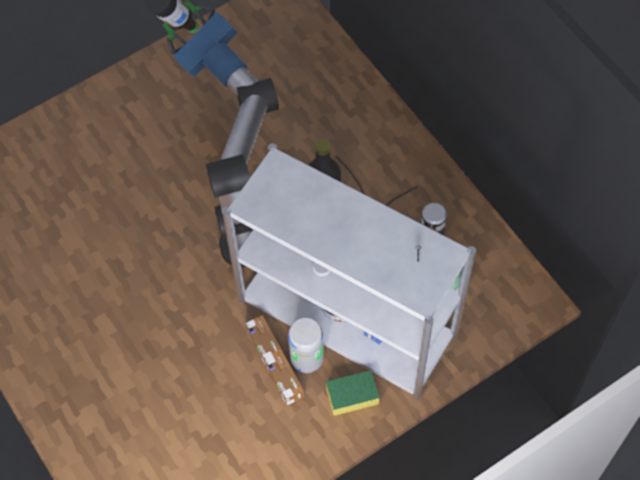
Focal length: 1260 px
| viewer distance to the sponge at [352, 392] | 2.64m |
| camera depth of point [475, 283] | 2.79m |
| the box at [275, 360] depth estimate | 2.68m |
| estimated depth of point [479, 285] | 2.79m |
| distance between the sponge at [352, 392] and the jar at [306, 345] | 0.16m |
